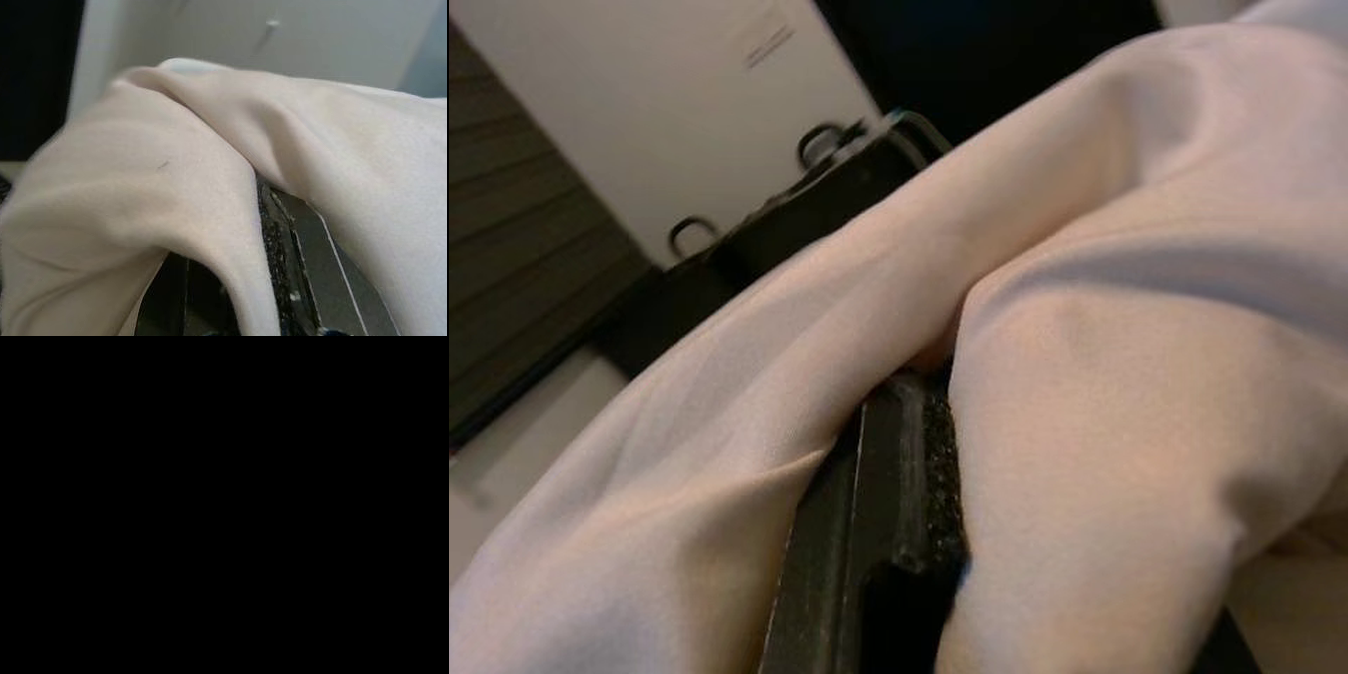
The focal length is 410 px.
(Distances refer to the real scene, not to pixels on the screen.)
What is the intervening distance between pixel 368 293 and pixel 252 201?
23mm

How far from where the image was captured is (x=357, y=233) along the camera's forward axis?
0.076 metres

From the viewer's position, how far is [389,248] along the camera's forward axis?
2.89 inches

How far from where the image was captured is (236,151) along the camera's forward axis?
0.091 m

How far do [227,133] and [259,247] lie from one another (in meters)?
0.042

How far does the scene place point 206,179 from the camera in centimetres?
7.2

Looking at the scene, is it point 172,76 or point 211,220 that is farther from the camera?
point 172,76

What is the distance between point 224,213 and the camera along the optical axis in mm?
65

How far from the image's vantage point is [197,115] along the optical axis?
0.108 metres

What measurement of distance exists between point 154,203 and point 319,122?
5.1cm

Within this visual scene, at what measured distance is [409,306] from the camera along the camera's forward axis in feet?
0.224

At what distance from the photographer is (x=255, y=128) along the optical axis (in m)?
0.099

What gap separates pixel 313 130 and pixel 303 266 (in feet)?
0.130

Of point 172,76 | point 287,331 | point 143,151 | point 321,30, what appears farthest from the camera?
point 321,30

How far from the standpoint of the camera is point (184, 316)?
0.060 meters

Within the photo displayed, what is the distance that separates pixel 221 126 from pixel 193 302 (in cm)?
5.1

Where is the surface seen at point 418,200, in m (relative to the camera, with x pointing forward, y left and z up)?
(0.082, -0.039, -0.006)

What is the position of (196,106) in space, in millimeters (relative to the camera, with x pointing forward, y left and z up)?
(109, 7, 16)

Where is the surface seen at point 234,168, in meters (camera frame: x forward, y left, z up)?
(0.079, -0.002, 0.000)

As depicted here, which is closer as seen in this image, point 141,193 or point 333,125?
point 141,193

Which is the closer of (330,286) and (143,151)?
(330,286)

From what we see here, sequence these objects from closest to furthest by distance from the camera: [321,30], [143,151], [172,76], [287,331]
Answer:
[287,331]
[143,151]
[172,76]
[321,30]
